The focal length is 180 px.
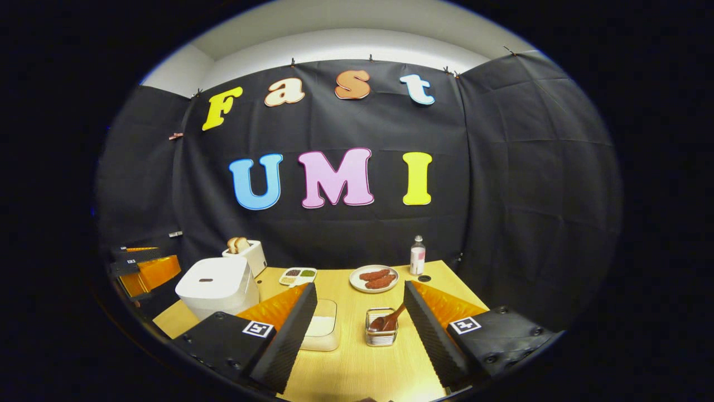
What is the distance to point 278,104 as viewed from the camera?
0.766 metres

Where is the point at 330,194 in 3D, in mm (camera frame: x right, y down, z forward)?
(-136, -60, 870)

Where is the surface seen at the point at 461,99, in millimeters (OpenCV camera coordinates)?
(699, -812, 860)

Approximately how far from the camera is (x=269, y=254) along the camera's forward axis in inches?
34.78

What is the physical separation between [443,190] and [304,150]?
2.530 feet

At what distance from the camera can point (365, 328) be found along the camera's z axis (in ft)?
1.308

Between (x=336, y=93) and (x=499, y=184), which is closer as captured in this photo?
(x=499, y=184)

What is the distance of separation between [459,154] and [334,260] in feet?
3.231

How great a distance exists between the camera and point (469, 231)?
3.023ft

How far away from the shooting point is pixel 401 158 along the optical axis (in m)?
0.877

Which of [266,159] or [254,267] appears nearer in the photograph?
[254,267]

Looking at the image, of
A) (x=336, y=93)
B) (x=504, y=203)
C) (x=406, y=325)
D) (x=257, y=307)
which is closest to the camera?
(x=257, y=307)

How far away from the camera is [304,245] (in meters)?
0.889

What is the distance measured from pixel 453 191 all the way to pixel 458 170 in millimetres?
145

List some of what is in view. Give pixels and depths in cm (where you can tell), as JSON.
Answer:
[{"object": "chopstick holder", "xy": [381, 334], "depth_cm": 29.8}, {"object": "rice cooker", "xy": [217, 285]}, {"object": "table", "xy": [357, 368]}]

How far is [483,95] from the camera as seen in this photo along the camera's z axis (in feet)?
2.229

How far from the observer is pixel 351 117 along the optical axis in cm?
83.3

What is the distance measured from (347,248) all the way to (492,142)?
1037mm
